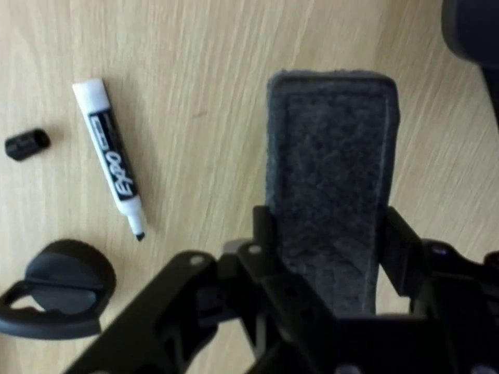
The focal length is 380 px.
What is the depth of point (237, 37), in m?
0.231
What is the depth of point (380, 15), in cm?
21.7
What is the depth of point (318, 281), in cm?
15.9
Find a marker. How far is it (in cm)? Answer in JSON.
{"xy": [89, 90], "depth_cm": 24.0}
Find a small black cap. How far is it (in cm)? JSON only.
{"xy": [24, 144], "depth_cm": 26.2}
